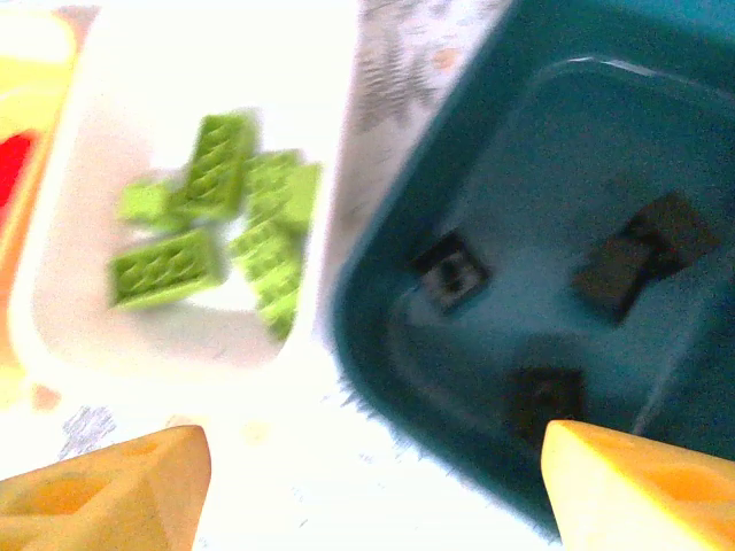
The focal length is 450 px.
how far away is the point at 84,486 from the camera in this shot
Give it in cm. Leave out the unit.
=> 7.1
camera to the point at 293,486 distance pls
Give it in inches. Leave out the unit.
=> 9.5
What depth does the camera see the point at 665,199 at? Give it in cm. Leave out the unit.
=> 20.5
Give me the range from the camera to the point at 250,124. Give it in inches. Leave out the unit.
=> 11.2
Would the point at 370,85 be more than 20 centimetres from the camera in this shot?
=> Yep
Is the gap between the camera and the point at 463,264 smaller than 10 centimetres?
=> Nope
